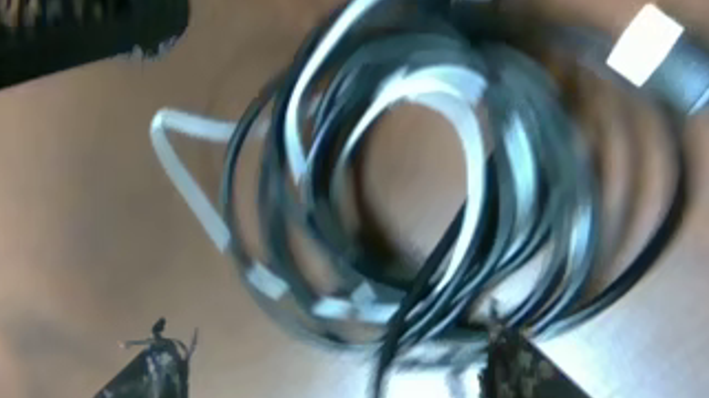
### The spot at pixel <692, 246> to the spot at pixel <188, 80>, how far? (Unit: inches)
Approximately 8.2 in.

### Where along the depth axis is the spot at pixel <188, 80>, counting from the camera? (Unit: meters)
Approximately 0.311 m.

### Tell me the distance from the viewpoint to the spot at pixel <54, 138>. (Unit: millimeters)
I'd say 358 mm.

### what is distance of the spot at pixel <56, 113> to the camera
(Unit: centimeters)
Looks like 35.7 cm.

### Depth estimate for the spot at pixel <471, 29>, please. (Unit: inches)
The spot at pixel <471, 29> sits about 9.3 in away.

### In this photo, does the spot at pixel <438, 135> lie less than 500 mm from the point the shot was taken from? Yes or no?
yes

